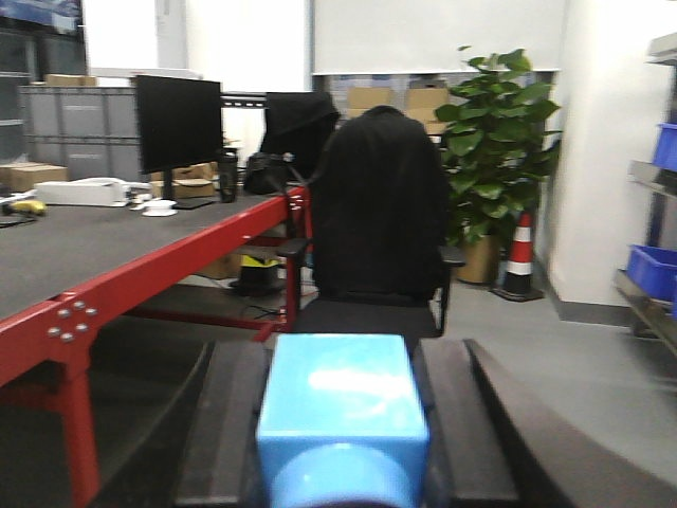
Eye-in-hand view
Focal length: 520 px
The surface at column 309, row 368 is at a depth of 9.8 cm.
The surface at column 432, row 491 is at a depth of 8.4 cm.
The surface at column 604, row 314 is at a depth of 266.2 cm.
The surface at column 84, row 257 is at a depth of 136.0 cm.
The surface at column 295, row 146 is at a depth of 253.0 cm.
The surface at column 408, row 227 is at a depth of 195.7 cm.
